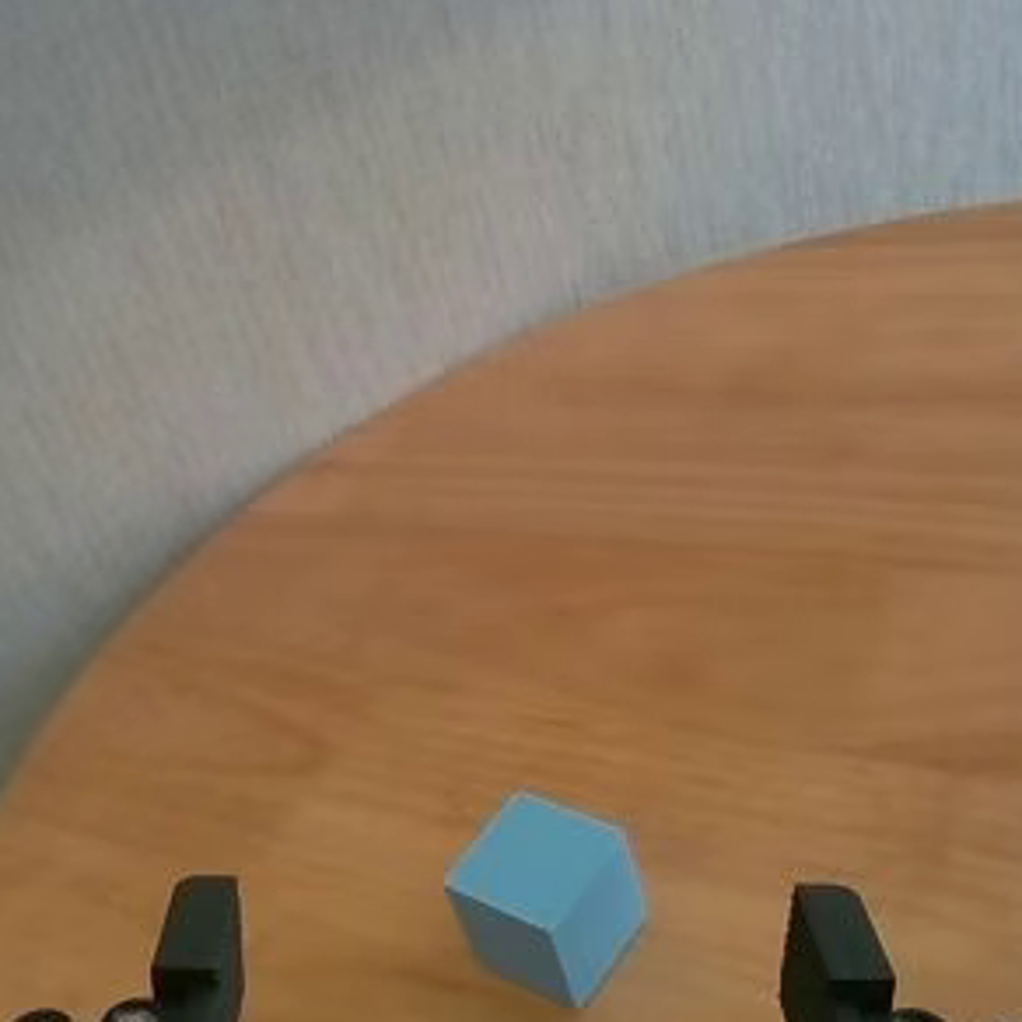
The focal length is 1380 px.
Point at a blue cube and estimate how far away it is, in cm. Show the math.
Pixel: (551, 901)
Edges: (474, 844), (628, 947)
Span in the image = √((628 − 474)² + (947 − 844)²) = 185 px
Physical span ≈ 4.2 cm
Distance = focal length × physical span ÷ span in the image = 1380 × 4.2 ÷ 185 = 31.3 cm
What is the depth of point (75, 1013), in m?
0.347
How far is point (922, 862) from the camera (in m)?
0.311
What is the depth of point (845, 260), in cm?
53.8
